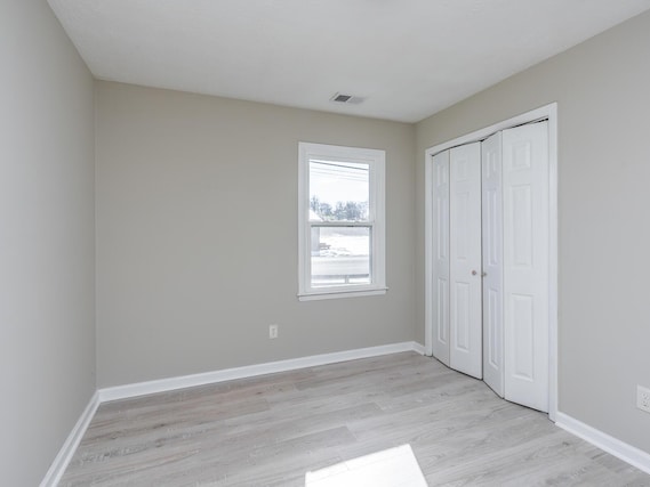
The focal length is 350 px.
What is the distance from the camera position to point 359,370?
3467mm

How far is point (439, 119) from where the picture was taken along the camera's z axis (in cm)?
364

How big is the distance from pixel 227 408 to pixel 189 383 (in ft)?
1.95

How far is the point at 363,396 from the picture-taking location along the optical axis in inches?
115

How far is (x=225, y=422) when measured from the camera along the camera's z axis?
254 centimetres

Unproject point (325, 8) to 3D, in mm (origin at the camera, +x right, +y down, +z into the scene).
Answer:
(1, -1309, 1974)

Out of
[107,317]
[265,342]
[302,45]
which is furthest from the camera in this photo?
[265,342]

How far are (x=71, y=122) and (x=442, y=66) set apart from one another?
259cm

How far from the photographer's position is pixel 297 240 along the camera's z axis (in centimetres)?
352

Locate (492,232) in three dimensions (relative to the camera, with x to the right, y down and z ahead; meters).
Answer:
(1.43, -0.10, 3.01)

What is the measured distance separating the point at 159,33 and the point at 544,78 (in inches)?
104

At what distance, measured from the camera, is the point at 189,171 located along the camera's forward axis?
3.10m

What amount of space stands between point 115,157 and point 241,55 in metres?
1.34

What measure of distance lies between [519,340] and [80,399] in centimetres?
321

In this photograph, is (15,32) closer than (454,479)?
Yes

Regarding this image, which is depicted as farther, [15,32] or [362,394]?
[362,394]

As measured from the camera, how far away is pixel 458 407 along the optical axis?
272cm

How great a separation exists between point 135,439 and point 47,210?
1.54 m

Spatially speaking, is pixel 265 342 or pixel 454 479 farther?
pixel 265 342

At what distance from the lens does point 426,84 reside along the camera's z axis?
2.99m

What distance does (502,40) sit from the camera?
2.29 meters

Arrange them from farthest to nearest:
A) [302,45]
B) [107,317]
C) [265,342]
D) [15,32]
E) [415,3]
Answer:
[265,342], [107,317], [302,45], [415,3], [15,32]

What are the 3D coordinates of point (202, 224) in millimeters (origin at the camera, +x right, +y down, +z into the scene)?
(-1082, -172, 3157)
